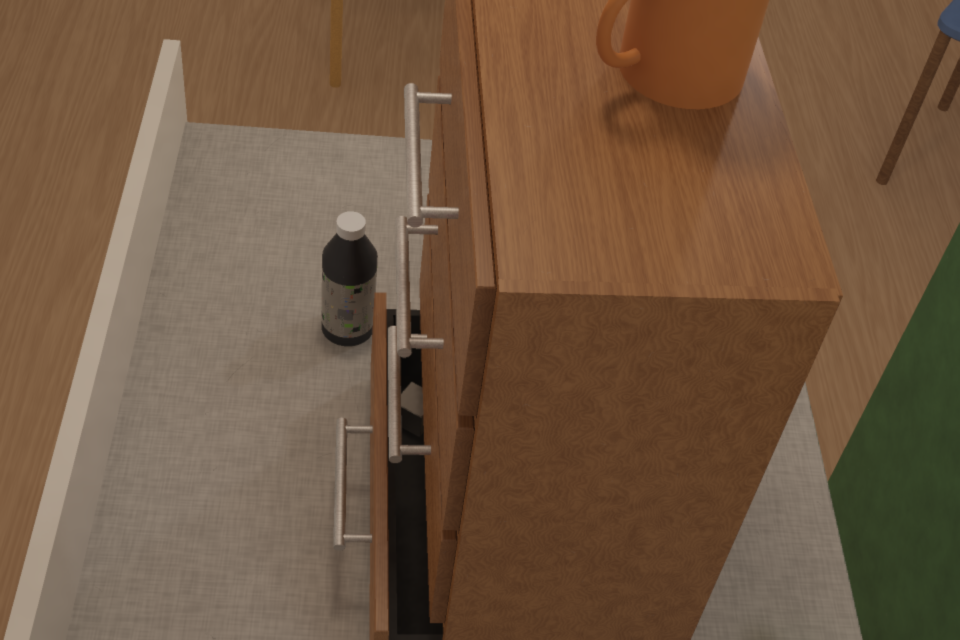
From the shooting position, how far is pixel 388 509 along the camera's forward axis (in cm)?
118.3

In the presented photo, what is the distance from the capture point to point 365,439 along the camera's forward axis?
1.373 m

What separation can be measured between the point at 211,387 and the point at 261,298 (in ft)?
0.458

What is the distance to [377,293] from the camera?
132.9cm

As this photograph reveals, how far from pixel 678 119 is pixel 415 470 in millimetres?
577

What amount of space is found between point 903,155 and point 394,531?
7.838 ft

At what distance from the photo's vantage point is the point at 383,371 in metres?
1.261

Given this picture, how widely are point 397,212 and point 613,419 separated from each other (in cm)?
80.7

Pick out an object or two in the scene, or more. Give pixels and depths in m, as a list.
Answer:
- bottle [348, 283]: 1.381 m

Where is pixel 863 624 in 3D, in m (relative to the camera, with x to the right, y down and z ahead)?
(0.618, 0.491, 2.101)

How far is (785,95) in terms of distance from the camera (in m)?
3.313

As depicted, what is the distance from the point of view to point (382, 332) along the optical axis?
4.246 ft

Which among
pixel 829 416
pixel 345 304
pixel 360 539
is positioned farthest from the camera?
pixel 829 416

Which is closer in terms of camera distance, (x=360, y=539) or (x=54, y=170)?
(x=360, y=539)

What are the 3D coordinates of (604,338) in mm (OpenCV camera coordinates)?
(75, 11, 790)

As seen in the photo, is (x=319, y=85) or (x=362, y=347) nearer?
(x=362, y=347)

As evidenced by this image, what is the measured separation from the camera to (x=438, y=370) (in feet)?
3.427

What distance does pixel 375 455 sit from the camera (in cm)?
119.3
